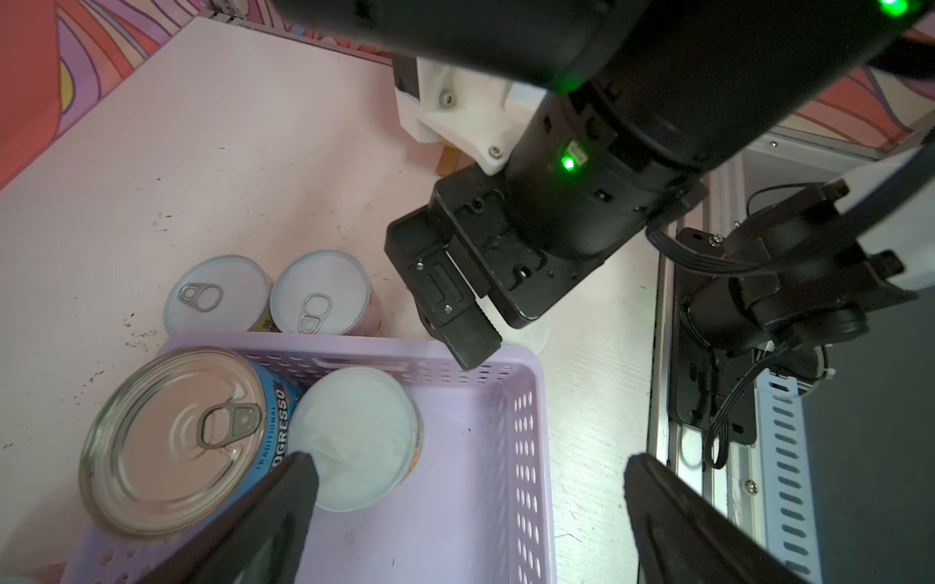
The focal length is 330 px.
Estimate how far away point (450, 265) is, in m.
0.146
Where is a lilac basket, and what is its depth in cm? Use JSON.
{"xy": [506, 364], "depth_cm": 22.8}
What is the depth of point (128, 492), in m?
0.159
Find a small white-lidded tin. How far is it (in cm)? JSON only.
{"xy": [354, 439], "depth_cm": 19.1}
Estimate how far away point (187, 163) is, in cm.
38.0
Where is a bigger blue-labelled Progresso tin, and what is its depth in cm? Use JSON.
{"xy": [171, 439], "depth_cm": 16.8}
